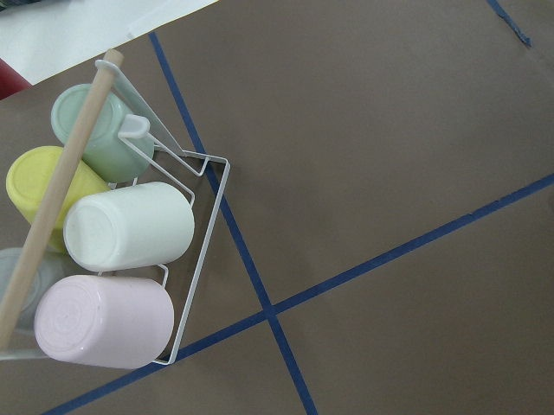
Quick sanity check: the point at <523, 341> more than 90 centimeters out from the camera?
No.
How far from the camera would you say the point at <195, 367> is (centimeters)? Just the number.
41.2
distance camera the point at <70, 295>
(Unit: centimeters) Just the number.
27.6
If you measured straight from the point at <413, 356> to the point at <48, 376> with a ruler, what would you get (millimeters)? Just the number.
378
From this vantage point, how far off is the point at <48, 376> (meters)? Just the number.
0.426
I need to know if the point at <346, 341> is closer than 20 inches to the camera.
Yes.
